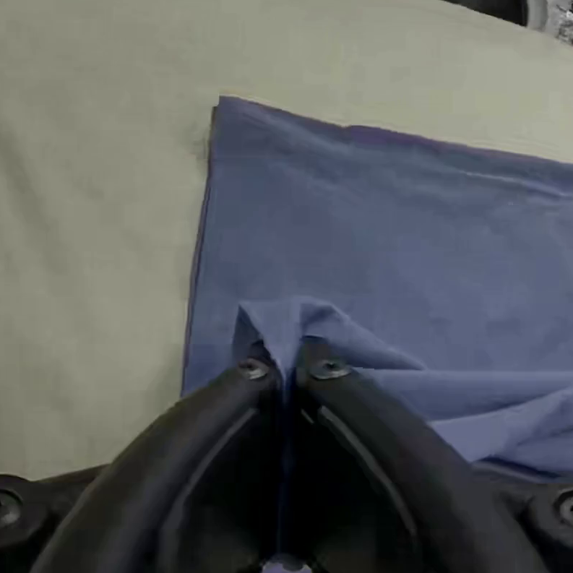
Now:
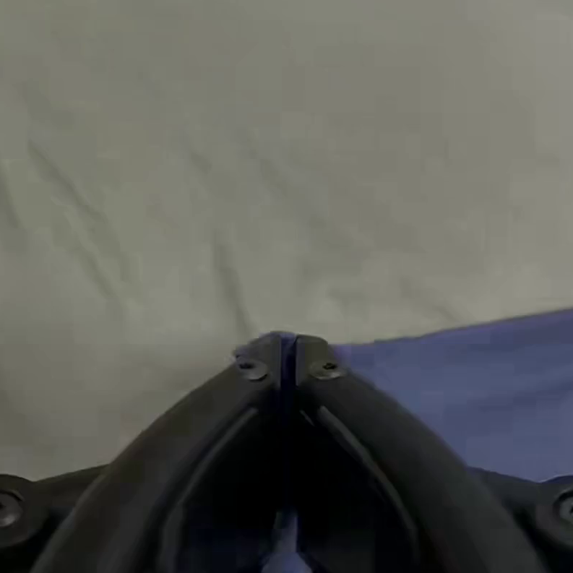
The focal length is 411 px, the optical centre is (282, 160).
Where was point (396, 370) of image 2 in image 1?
[397, 373]
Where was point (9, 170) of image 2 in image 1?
[26, 188]
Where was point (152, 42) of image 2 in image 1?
[161, 85]
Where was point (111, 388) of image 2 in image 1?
[118, 389]
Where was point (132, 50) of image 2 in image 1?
[143, 91]
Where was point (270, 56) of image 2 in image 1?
[270, 101]
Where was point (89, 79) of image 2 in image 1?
[103, 114]
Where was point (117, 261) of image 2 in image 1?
[128, 273]
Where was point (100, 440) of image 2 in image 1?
[105, 439]
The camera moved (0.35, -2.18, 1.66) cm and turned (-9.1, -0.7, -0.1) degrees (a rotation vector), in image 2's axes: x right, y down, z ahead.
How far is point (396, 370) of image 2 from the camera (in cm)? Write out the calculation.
Same point in image 1: (397, 373)
Lens distortion: too large to triangulate
Estimated depth ≈ 15.3 cm
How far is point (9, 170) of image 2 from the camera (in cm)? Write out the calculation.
Same point in image 1: (26, 188)
Lens distortion: too large to triangulate
Estimated depth ≈ 18.6 cm
